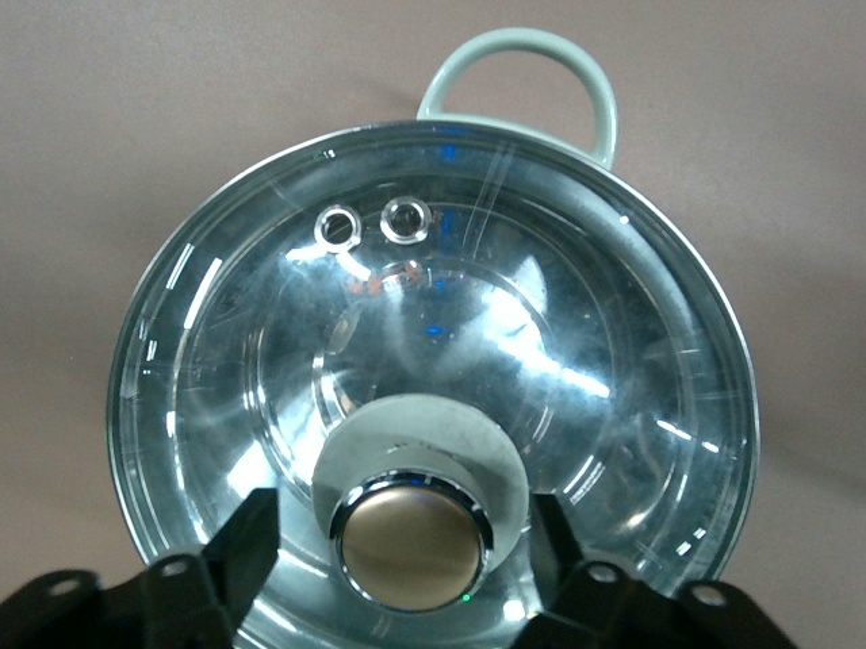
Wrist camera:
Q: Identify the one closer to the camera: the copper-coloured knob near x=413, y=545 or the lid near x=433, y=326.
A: the copper-coloured knob
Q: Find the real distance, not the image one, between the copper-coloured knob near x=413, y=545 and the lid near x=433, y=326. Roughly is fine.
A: 3 in
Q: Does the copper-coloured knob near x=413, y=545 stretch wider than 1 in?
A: yes
